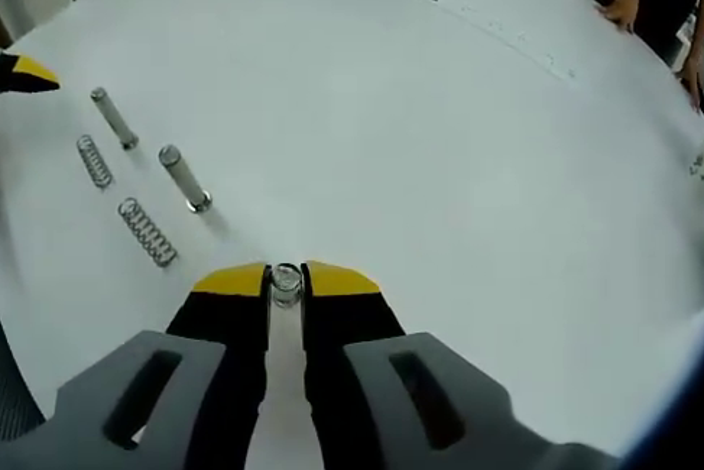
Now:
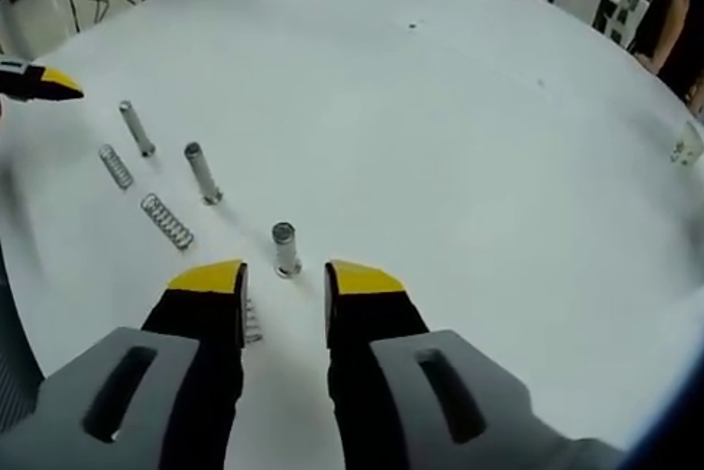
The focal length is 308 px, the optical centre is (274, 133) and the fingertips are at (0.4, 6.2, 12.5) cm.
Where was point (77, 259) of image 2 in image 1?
[54, 268]
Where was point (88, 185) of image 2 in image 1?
[66, 181]
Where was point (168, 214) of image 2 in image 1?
[148, 223]
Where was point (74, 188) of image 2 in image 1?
[52, 183]
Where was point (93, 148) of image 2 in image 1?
[71, 138]
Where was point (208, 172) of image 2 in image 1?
[191, 178]
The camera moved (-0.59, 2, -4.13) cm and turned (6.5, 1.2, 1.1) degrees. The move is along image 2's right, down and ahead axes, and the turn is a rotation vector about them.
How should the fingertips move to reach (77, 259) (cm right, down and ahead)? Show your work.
Match in image 1: (54, 268)
Lens distortion: too large to triangulate
Estimated depth ≈ 19.3 cm
Right of the camera ≈ -15.7 cm
Down from the camera ≈ 10.1 cm
From the fingertips = (right, down, depth) − fingertips = (-15.7, 10.1, 19.3) − (0.4, 6.2, 12.5) = (-16.1, 3.9, 6.8) cm
Is that point where the fingertips would close? no
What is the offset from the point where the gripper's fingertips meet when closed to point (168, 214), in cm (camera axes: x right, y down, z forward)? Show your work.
Match in image 1: (148, 223)
Lens distortion: large, but it has little effect on this depth
Corrected for the turn = (148, 223) rotated by (-6.5, -1.2, -1.1) degrees = (137, 266)
Parallax in y = 266 − 214 = 52 px
Pixels from centre = 266 − 133 = 133 px
Depth = (focal length × move down − pixels from centre × move ahead) ÷ parallax = (308 × 2 − 133 × (-4.13)) ÷ 52 = (616 − (-549.29)) ÷ 52 = 1165.29 ÷ 52 = 22.4 cm
Right of the camera ≈ -8.2 cm
Down from the camera ≈ 6.3 cm
From the fingertips = (right, down, depth) − fingertips = (-8.2, 6.3, 22.4) − (0.4, 6.2, 12.5) = (-8.6, 0.1, 9.9) cm
Is that point where the fingertips would close? no
